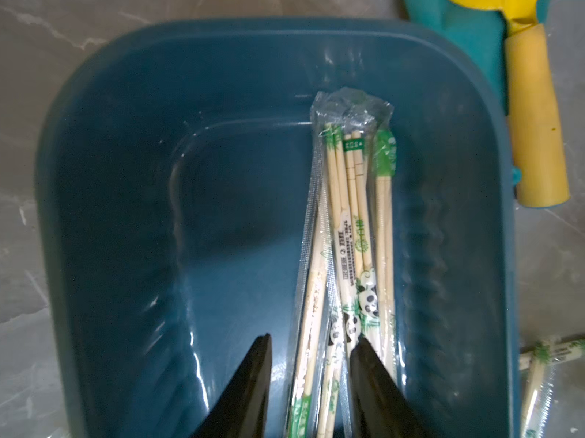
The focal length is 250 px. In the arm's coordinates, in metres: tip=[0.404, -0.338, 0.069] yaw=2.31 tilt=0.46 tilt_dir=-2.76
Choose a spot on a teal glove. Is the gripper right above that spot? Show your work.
Teal glove: pixel (474, 29)
Going straight down, the gripper lands at: (290, 297)
Gap right in the image: about 0.104 m
Gap up in the image: about 0.147 m
Image right, in the arm's axes = (cos(yaw), sin(yaw)) = (cos(2.31), sin(2.31)) = (-0.674, 0.739)
Image up, in the arm's axes = (-sin(yaw), cos(yaw)) = (-0.739, -0.674)
Move = gap right * image right + gap up * image up = 0.104 * (-0.674, 0.739) + 0.147 * (-0.739, -0.674) = (-0.179, -0.022) m
Goal = tip + move = (0.404, -0.338) + (-0.179, -0.022) = (0.225, -0.360) m
Length of the move = sqrt((-0.179)^2 + (-0.022)^2) = 0.180 m
Lined up (within 0.02 m)? 0.180 >= 0.02, so no
